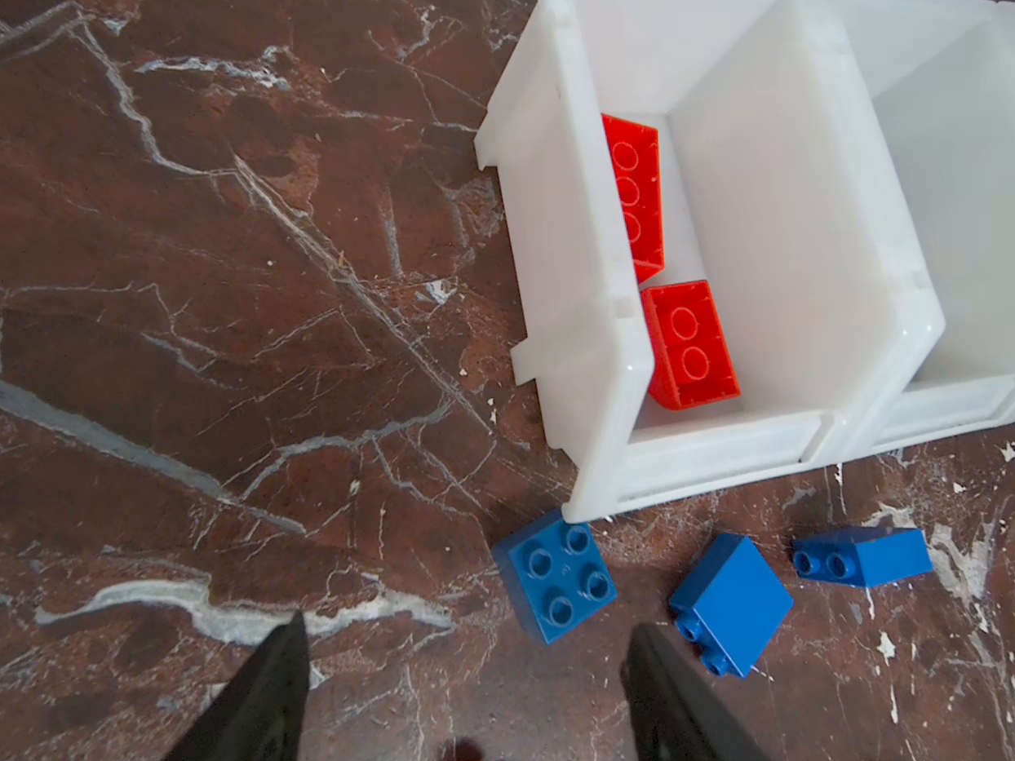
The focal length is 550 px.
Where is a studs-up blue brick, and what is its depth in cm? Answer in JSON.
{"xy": [553, 567], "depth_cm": 18.9}
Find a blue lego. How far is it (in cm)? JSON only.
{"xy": [857, 557], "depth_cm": 21.9}
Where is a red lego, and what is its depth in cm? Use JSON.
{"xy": [694, 373], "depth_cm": 23.1}
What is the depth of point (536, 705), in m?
0.199
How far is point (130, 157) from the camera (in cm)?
20.2
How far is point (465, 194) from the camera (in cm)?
24.1
